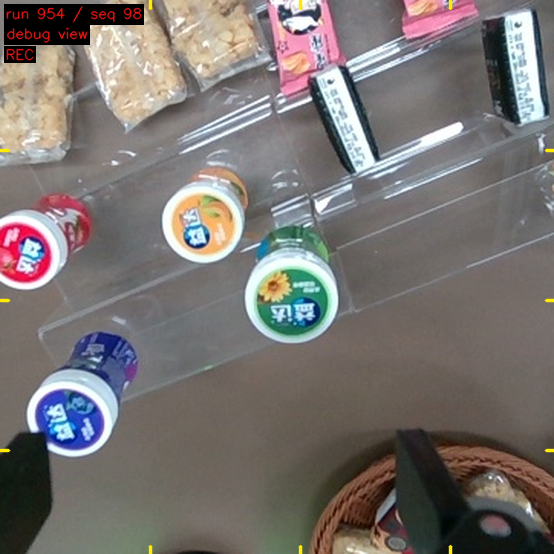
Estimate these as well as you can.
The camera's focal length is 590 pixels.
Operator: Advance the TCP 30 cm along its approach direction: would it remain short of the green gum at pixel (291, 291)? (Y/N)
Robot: N
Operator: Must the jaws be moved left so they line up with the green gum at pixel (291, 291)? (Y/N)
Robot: N
